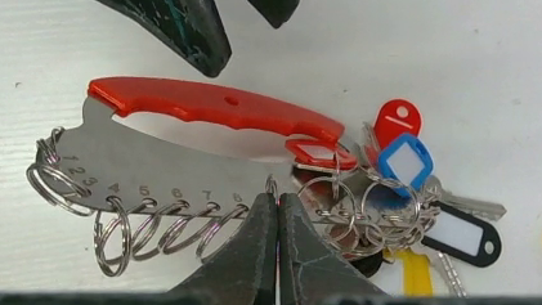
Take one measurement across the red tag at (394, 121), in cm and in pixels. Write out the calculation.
Actual size ~ 2.5 cm
Edges: (374, 128), (419, 113)
Apparent size = sqrt((419 - 374)**2 + (128 - 113)**2) = 47 px
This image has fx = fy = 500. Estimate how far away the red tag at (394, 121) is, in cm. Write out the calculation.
Depth = focal length * actual size / apparent size = 500 * 2.5 / 47 = 26.6 cm
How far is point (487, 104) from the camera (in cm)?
25.7
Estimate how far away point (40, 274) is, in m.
0.219
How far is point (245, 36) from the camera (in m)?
0.254
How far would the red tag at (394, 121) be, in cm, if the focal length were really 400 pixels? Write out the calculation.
Depth = focal length * actual size / apparent size = 400 * 2.5 / 47 = 21.3 cm
